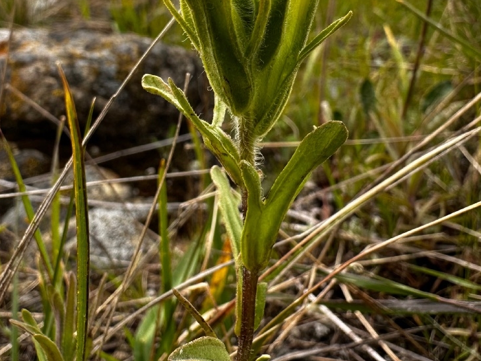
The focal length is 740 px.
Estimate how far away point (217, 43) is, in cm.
11.0
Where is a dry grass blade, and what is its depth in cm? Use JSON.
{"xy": [13, 265], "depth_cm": 15.0}
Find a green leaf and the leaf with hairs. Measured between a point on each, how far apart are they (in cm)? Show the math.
Green leaf: at (216, 28), depth ~ 10.9 cm
Leaf with hairs: at (286, 193), depth ~ 11.4 cm
Difference in the image plane ~ 2.7 cm
Depth difference = 11.4 - 10.9 = 0.5 cm
Straight-line distance = sqrt(difference in the image plane**2 + depth difference**2) = sqrt(2.7**2 + 0.5**2) = 2.7 cm
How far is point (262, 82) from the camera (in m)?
0.115
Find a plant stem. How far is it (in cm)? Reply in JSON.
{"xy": [247, 274], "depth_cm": 12.2}
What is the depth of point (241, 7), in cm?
11.2
